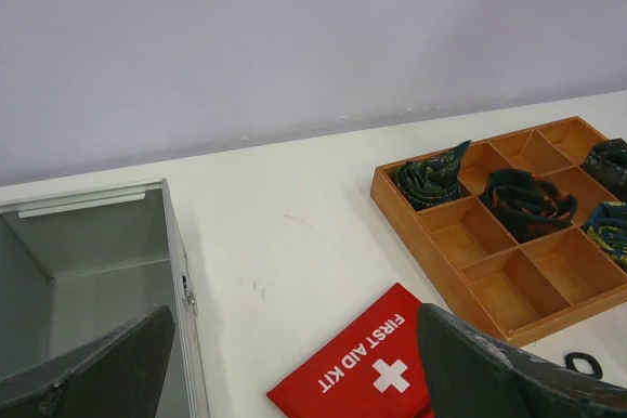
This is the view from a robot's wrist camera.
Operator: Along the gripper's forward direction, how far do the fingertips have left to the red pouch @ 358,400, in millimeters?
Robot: Around 63 mm forward.
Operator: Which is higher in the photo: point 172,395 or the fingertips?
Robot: The fingertips are higher in the photo.
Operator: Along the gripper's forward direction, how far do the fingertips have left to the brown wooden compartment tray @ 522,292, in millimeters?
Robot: Around 191 mm forward.
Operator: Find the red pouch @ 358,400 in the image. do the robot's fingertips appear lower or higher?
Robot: In the image, the robot's fingertips appear higher than the red pouch @ 358,400.
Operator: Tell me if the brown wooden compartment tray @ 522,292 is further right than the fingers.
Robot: Yes.
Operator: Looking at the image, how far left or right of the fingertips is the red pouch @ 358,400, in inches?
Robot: Best guess: 2.2 in right.
